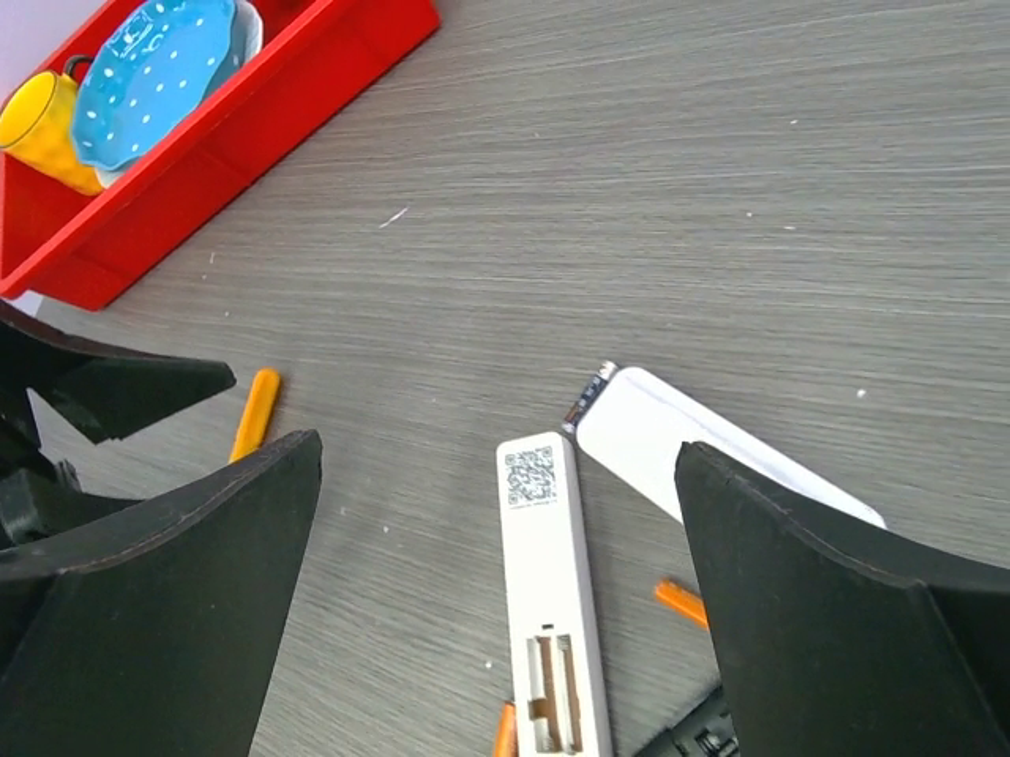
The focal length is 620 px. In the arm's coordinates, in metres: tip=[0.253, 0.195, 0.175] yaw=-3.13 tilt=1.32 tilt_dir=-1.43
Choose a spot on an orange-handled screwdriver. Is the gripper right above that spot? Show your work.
Orange-handled screwdriver: at (688, 606)
Going straight down, the gripper lands at: (660, 544)
Offset right in the image ≈ 0.012 m
Offset up in the image ≈ -0.027 m
Image right, in the arm's axes = (cos(yaw), sin(yaw)) = (cos(-3.13), sin(-3.13)) = (-1.000, -0.012)
Image up, in the arm's axes = (-sin(yaw), cos(yaw)) = (0.012, -1.000)
Move = offset right × image right + offset up × image up = 0.012 × (-1.000, -0.012) + (-0.027) × (0.012, -1.000) = (-0.012, 0.027) m
New position = tip + move = (0.253, 0.195) + (-0.012, 0.027) = (0.241, 0.222) m
Distance to move = √((-0.012)² + 0.027²) = 0.030 m
Lined up (within 0.02 m)? 0.030 ≥ 0.02, so no
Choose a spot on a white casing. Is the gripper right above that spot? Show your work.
White casing: at (548, 587)
Going straight down, the gripper lands at: (660, 544)
Offset right in the image ≈ -0.047 m
Offset up in the image ≈ -0.018 m
Image right, in the arm's axes = (cos(yaw), sin(yaw)) = (cos(-3.13), sin(-3.13)) = (-1.000, -0.012)
Image up, in the arm's axes = (-sin(yaw), cos(yaw)) = (0.012, -1.000)
Move = offset right × image right + offset up × image up = -0.047 × (-1.000, -0.012) + (-0.018) × (0.012, -1.000) = (0.047, 0.019) m
New position = tip + move = (0.253, 0.195) + (0.047, 0.019) = (0.300, 0.214) m
Distance to move = √(0.047² + 0.019²) = 0.051 m
Lined up (within 0.02 m)? 0.051 ≥ 0.02, so no
